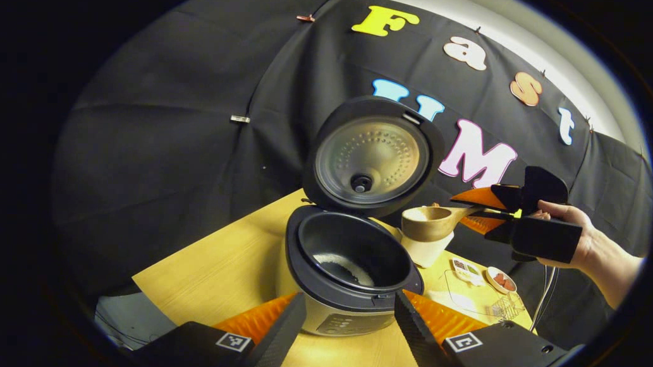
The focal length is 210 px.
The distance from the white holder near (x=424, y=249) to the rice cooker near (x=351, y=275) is 30 centimetres.
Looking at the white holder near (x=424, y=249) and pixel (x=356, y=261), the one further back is the white holder near (x=424, y=249).
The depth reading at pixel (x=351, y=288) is 20 centimetres.
